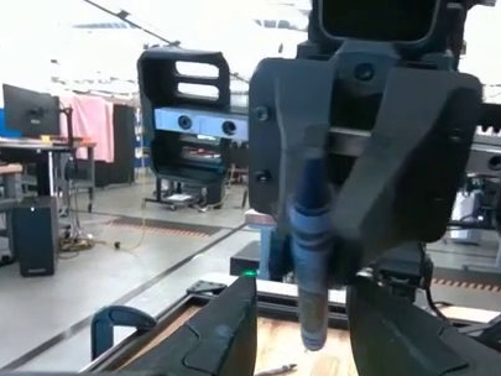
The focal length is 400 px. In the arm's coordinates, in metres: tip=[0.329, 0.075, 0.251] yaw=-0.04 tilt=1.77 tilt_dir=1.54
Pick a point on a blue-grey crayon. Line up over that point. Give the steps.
Blue-grey crayon: at (308, 265)
Where the gripper would land: (306, 327)
Error right in the picture ≈ -0.002 m
Error up in the picture ≈ -0.018 m (as if seen from straight overhead; perspective puts the point's pixel above the landing spot)
Picture right, in the arm's axes = (cos(yaw), sin(yaw)) = (cos(-0.04), sin(-0.04)) = (0.999, -0.040)
Picture up, in the arm's axes = (-sin(yaw), cos(yaw)) = (0.040, 0.999)
Move = error right × picture right + error up × picture up = -0.002 × (0.999, -0.040) + (-0.018) × (0.040, 0.999) = (-0.003, -0.018) m
Target = tip + move = (0.329, 0.075) + (-0.003, -0.018) = (0.326, 0.057) m
Length of the move = √((-0.003)² + (-0.018)²) = 0.018 m
Already lined up (within 0.02 m)? 0.018 < 0.02, so yes
